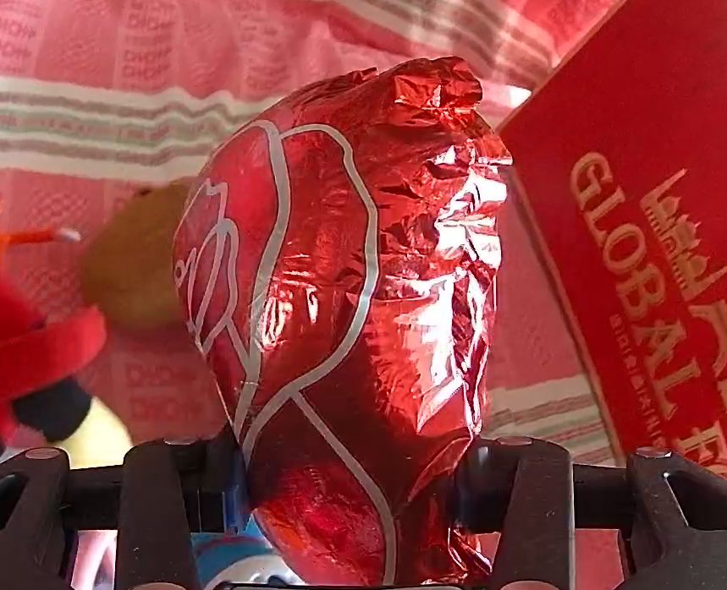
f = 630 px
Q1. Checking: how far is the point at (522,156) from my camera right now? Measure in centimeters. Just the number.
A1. 50.1

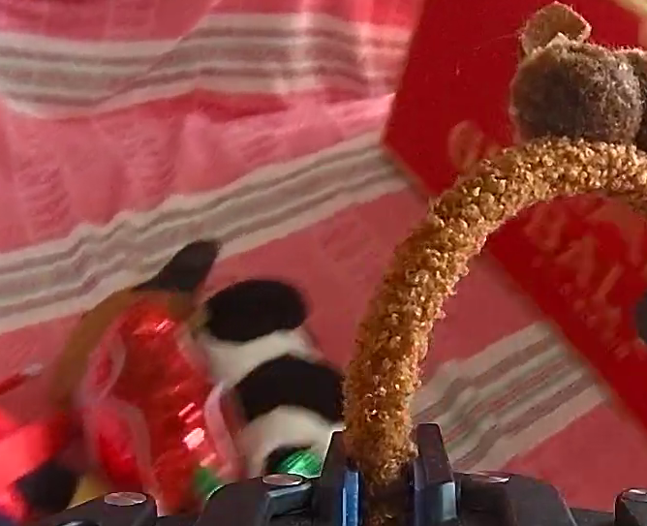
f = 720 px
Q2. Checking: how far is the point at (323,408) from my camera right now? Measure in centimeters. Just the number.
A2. 38.7

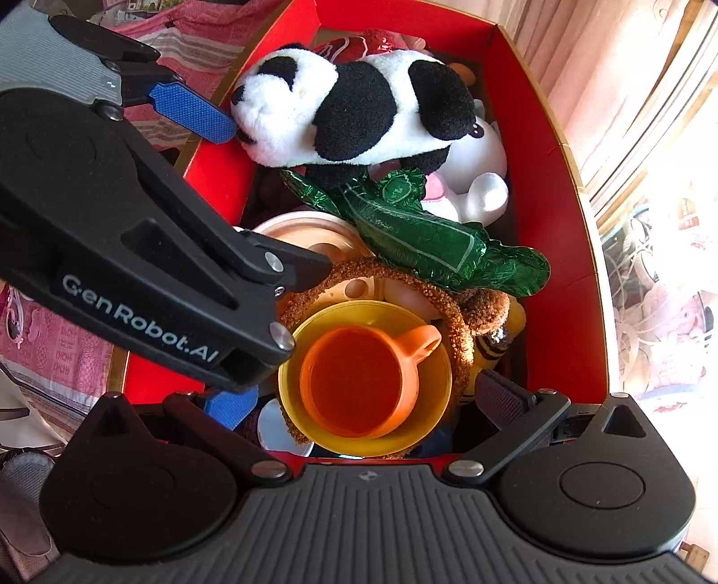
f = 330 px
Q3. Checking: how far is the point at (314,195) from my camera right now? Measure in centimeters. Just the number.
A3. 19.8

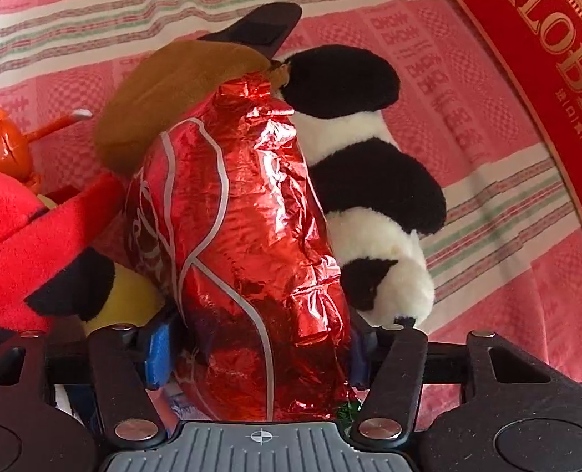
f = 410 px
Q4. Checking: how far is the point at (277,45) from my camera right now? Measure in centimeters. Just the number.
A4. 21.9

